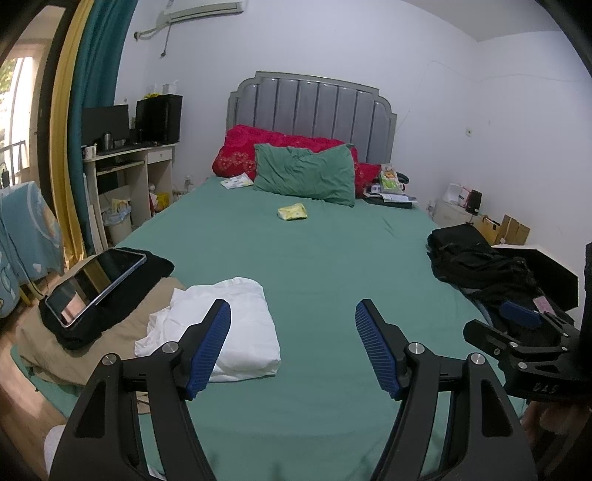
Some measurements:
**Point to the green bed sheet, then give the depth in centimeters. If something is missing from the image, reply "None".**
(318, 259), 70 cm

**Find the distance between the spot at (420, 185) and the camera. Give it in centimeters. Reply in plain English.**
205 cm from the camera.

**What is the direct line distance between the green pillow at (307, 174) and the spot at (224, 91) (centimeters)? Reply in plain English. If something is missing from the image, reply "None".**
My estimate is 118 cm.

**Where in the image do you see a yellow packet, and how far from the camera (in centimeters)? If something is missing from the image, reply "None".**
(292, 212), 98 cm

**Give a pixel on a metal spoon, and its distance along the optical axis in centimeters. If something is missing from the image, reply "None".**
None

